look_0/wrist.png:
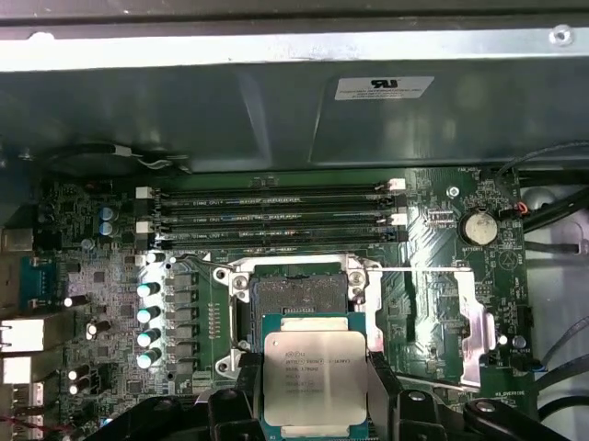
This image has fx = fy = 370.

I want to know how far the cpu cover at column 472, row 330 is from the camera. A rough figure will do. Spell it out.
one hundred seventy-eight millimetres

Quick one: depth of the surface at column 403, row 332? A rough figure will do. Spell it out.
two hundred twenty-two millimetres

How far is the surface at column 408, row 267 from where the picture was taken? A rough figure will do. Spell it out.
two hundred twenty-five millimetres

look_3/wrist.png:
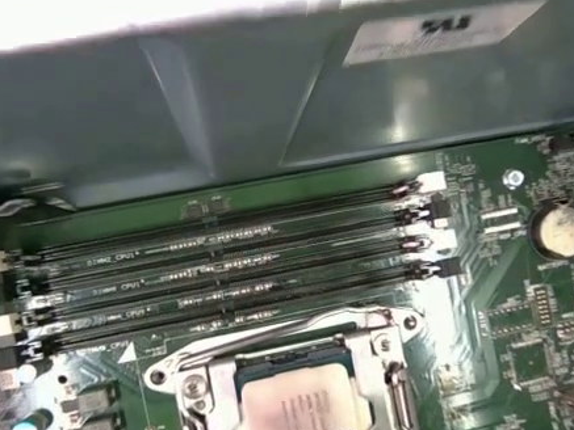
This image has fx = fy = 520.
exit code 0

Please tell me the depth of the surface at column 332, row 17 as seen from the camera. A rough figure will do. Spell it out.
seventy-three millimetres

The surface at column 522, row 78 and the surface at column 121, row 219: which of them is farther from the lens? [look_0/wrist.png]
the surface at column 121, row 219

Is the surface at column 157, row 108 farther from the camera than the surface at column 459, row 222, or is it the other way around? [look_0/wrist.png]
the surface at column 459, row 222

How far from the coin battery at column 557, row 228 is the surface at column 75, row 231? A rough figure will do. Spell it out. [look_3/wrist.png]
one hundred seventy-eight millimetres

